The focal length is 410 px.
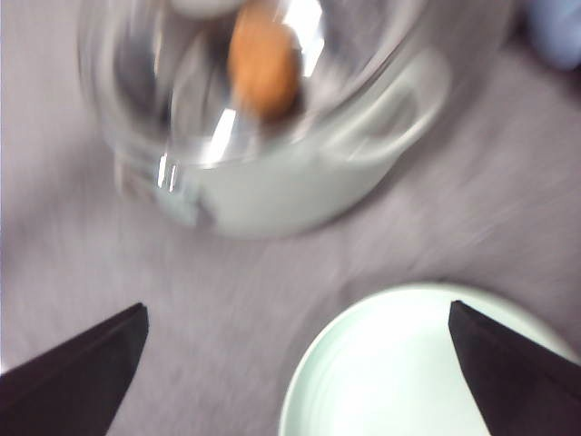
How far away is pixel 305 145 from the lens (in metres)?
0.242

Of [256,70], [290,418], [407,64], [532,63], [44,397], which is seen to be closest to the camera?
[44,397]

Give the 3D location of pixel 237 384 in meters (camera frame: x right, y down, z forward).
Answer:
(-0.048, 0.131, 0.321)

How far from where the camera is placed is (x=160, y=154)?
10.12 inches

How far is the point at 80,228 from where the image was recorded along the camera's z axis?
415 millimetres

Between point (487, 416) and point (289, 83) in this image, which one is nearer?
point (487, 416)

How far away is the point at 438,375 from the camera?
0.935 feet

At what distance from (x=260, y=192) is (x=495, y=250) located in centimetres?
18.6

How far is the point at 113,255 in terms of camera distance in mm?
394

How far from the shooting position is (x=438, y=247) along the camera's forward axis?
327 mm

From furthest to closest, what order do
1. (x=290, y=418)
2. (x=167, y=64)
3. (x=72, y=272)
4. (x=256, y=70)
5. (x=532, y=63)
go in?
(x=72, y=272) > (x=532, y=63) > (x=167, y=64) > (x=256, y=70) > (x=290, y=418)

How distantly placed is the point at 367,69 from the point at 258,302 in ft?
0.661

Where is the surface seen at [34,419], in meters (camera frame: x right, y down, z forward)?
(-0.045, 0.034, 0.069)

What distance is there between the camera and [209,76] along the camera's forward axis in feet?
1.221

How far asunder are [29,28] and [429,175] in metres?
0.582

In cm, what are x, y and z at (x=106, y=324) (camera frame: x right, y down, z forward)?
(-4.4, 2.5, 9.4)

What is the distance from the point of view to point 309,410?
0.290 meters

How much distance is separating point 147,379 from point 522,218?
0.327 metres

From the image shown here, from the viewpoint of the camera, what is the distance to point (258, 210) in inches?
11.35

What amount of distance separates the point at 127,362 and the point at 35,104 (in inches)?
20.69

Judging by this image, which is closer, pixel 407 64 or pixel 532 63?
pixel 407 64

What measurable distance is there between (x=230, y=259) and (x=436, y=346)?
18.2 cm

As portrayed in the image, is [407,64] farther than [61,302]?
No
